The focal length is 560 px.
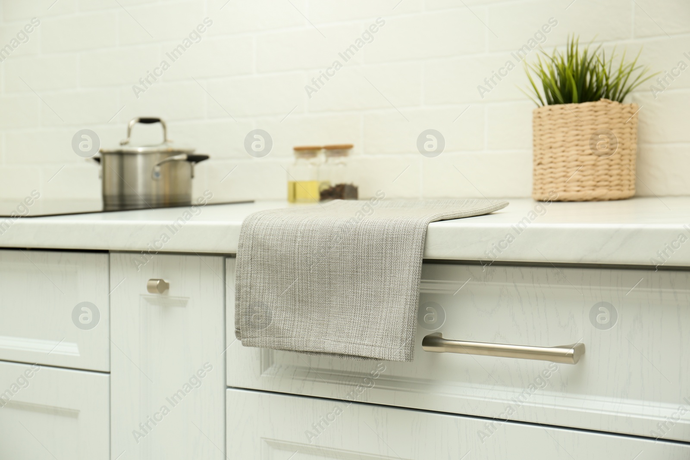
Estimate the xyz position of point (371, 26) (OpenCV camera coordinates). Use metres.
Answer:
(0.06, -0.47, 1.28)

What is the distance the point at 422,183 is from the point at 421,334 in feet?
2.23

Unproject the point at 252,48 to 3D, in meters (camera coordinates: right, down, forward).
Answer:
(-0.23, -0.46, 1.40)

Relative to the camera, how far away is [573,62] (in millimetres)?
1094

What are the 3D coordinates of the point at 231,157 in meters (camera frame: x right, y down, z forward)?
(-0.29, -0.19, 1.43)

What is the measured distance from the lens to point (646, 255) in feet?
1.69

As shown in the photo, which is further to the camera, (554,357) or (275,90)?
(275,90)

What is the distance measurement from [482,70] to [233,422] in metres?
0.88

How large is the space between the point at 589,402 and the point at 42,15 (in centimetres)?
175

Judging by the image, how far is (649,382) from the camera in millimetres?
536

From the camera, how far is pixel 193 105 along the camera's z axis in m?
1.46

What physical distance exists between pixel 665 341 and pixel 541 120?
0.60m

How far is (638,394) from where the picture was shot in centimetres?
54

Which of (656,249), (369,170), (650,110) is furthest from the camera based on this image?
(369,170)

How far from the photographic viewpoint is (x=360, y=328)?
22.9 inches

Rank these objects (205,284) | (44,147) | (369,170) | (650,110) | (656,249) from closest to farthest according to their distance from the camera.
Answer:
(656,249) → (205,284) → (650,110) → (369,170) → (44,147)

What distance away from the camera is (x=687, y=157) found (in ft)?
3.51

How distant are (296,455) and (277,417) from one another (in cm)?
5

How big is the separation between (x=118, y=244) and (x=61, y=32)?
116 centimetres

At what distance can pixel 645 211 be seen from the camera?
0.73m

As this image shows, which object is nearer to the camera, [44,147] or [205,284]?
[205,284]

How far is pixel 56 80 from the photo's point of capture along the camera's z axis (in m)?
1.61
